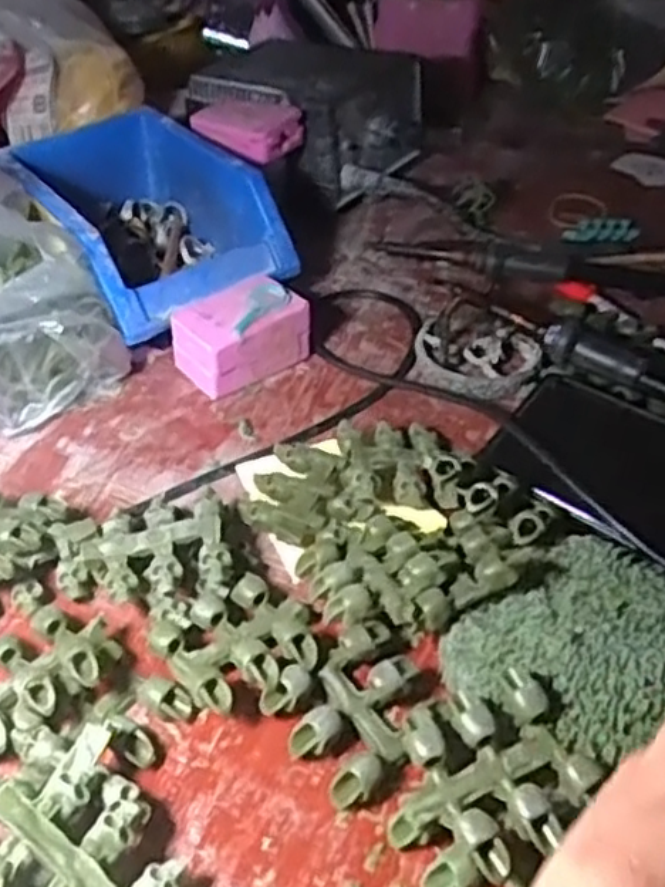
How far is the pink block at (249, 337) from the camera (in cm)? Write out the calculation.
Endpoints: (175, 365), (310, 305)
Real size ~ 8.4 cm
Size in pixels = sqrt((310 - 175)**2 + (365 - 305)**2) = 148 px
Focal length ~ 900 px
Distance = focal length * real size / size in pixels = 900 * 8.4 / 148 = 51.1 cm
